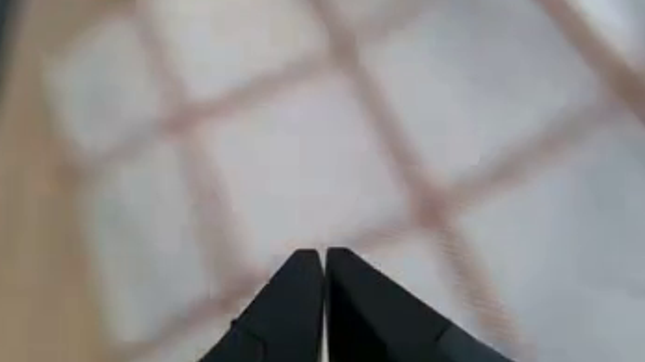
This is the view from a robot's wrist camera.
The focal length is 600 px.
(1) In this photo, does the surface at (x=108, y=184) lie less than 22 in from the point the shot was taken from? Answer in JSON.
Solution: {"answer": true}
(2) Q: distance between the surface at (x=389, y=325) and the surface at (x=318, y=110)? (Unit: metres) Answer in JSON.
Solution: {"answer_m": 0.141}
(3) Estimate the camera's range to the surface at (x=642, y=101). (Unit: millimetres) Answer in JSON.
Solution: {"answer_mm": 166}
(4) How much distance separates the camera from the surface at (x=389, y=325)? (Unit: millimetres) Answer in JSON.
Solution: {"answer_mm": 74}
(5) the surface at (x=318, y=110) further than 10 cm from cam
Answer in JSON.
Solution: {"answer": true}
